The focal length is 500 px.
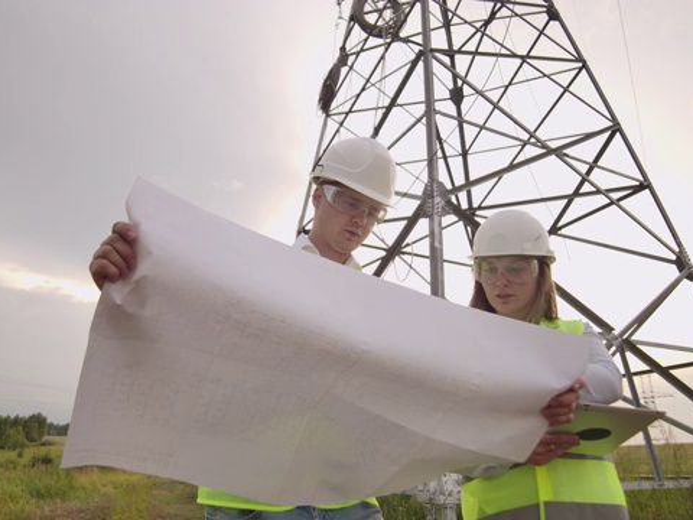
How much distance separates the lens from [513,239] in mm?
2376

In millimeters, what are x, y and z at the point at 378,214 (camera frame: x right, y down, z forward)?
(143, -204, 2247)

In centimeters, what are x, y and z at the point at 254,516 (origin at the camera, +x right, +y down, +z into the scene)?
(-29, 81, 156)

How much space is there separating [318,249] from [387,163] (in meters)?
0.49

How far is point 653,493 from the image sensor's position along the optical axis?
6638 mm

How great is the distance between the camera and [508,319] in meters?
1.66

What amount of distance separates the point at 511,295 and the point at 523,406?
757 millimetres

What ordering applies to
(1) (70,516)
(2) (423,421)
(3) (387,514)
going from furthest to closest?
(1) (70,516)
(3) (387,514)
(2) (423,421)

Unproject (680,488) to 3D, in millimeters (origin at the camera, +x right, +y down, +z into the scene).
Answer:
(4198, 2887, 6533)

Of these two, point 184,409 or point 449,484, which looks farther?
point 449,484

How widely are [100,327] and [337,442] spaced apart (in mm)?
730

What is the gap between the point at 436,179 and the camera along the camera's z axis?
520cm

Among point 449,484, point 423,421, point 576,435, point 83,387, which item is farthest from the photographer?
point 449,484

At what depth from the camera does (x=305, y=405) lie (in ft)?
4.53

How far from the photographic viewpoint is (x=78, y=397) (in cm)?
123

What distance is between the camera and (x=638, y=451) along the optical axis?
30.8 ft

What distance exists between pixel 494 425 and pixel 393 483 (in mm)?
371

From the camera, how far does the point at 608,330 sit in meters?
5.86

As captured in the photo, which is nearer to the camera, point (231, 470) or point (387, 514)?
point (231, 470)

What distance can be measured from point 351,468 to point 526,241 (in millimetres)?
1401

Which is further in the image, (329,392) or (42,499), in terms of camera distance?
(42,499)

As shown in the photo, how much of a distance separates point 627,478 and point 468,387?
7237 mm

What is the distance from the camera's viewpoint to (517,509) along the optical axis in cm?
193
